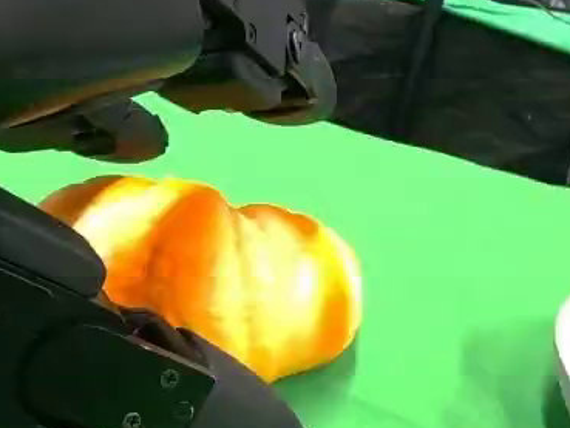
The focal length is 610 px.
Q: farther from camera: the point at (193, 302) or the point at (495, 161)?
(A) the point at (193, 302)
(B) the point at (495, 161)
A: (B) the point at (495, 161)
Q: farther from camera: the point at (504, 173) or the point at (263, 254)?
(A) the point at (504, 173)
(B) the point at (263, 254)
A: (A) the point at (504, 173)
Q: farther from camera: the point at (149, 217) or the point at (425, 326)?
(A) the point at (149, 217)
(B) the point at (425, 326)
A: (B) the point at (425, 326)
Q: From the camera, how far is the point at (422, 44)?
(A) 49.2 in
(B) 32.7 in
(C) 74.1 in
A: (B) 32.7 in
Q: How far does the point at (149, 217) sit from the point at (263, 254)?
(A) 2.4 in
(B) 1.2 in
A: (B) 1.2 in
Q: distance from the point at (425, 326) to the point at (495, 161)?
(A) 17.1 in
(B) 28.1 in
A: (B) 28.1 in
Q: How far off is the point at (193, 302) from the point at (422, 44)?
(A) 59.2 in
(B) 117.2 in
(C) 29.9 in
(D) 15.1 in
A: (C) 29.9 in
